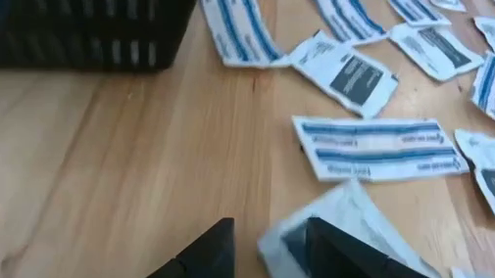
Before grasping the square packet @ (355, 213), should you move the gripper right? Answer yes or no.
yes
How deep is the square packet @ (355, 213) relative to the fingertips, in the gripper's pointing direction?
0.018 m
